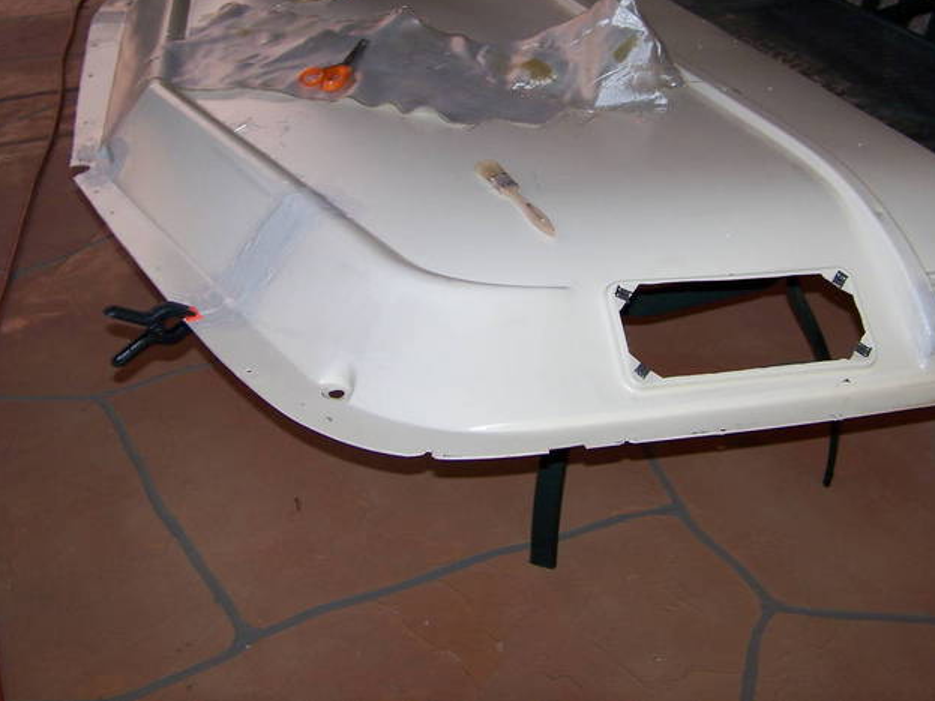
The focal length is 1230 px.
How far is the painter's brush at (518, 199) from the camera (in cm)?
137.8
